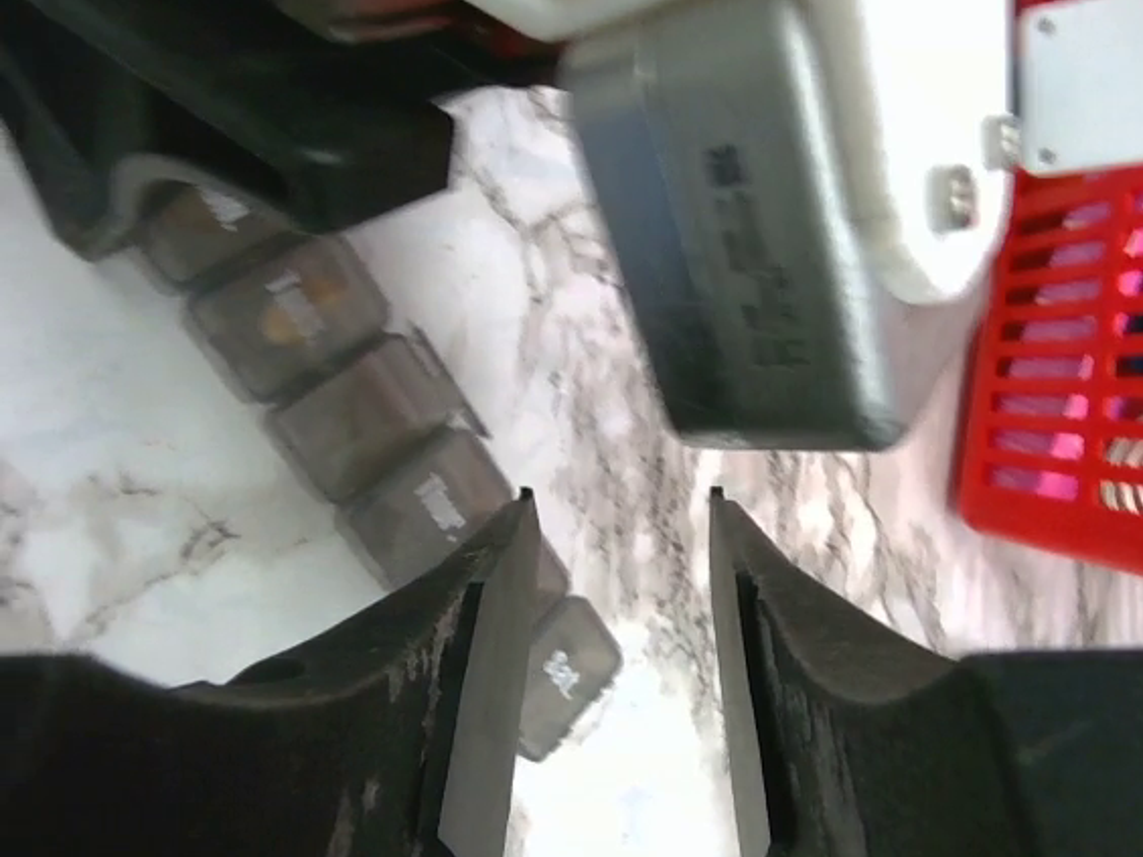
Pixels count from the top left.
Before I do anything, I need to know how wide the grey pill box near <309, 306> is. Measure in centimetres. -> 2.6
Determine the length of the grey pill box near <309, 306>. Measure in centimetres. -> 3.8
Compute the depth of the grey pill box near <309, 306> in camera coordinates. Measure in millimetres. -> 179
